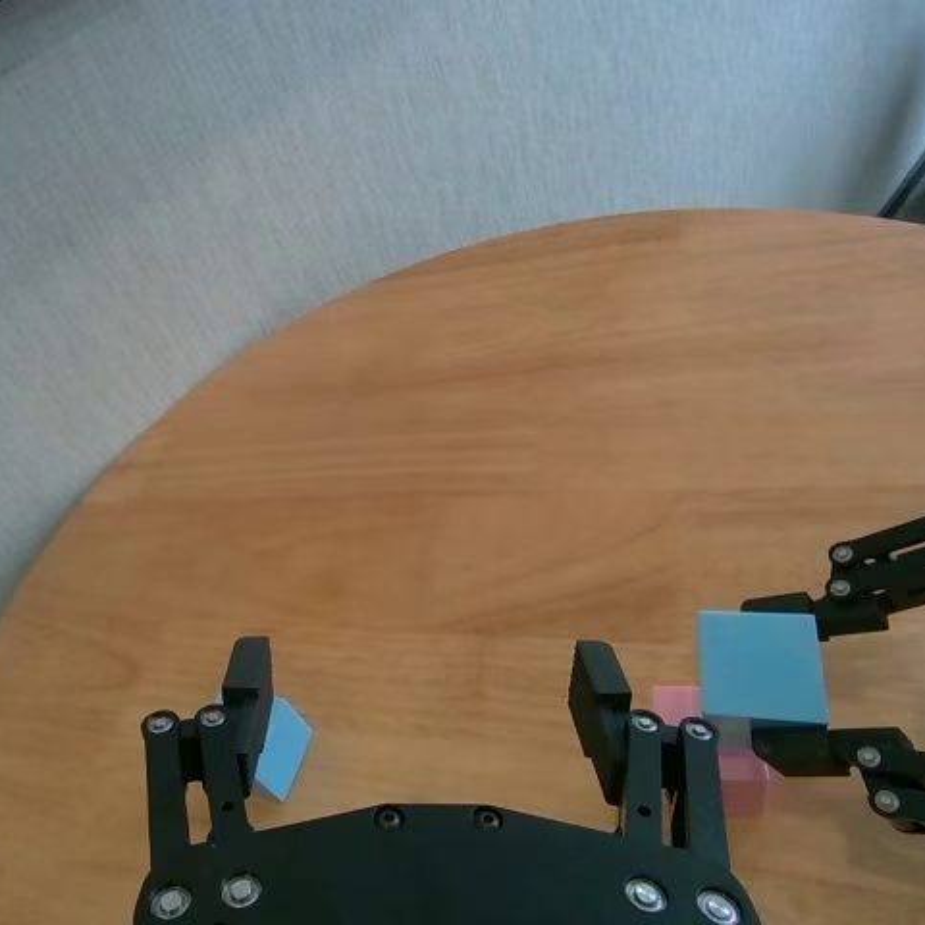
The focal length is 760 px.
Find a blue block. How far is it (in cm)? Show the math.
Pixel: (288, 740)
Edge pixels: (272, 796), (294, 712)
Apparent size = sqrt((294 - 272)^2 + (796 - 712)^2) = 87 px
Actual size: about 3.2 cm
Distance = focal length * actual size / apparent size = 760 * 3.2 / 87 = 28.0 cm
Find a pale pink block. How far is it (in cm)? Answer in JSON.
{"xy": [744, 775], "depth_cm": 22.1}
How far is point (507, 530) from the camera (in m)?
0.348
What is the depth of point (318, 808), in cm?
28.9
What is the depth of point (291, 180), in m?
0.516
